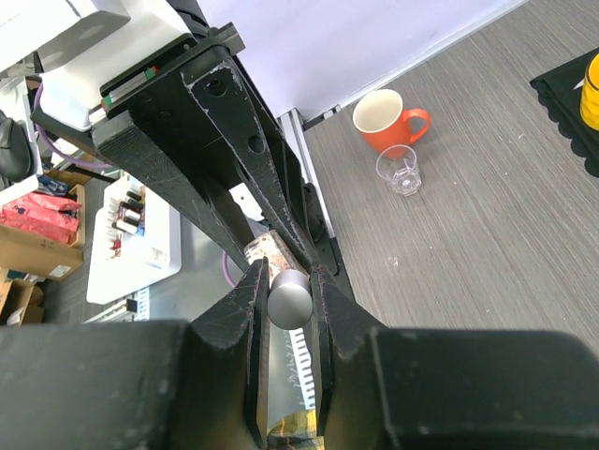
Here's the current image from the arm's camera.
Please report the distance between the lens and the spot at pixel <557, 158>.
0.520m
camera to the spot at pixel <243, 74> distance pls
0.179m
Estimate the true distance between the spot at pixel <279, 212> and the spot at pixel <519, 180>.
0.481m
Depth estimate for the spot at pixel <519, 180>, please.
0.533m
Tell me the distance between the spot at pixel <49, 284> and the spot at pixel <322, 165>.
2.628m
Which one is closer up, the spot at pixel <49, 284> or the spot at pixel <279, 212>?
The spot at pixel <279, 212>
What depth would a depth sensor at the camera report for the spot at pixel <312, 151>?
0.756m
